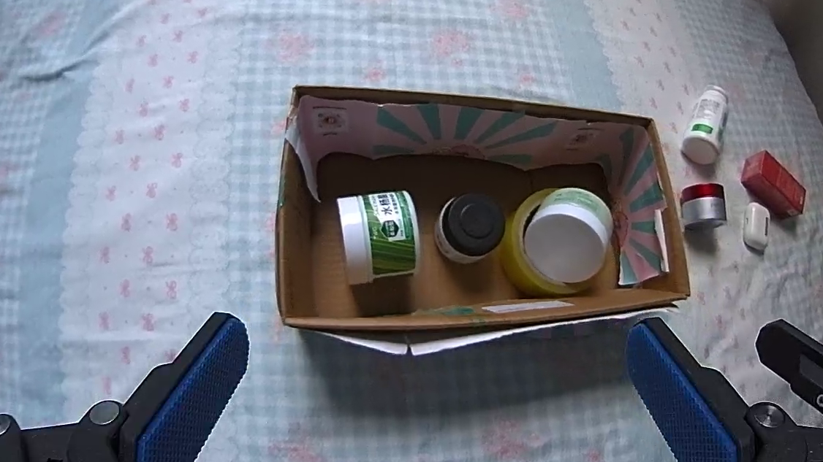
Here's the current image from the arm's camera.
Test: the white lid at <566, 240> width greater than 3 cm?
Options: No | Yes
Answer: Yes
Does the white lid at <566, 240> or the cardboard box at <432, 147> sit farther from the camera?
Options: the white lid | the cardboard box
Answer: the cardboard box
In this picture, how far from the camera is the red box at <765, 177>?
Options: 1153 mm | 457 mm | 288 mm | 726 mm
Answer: 457 mm
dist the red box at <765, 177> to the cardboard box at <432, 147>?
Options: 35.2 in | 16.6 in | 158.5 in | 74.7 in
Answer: 16.6 in
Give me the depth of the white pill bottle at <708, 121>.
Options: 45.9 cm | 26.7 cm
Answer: 45.9 cm
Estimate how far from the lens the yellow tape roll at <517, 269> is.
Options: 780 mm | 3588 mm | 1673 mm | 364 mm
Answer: 364 mm
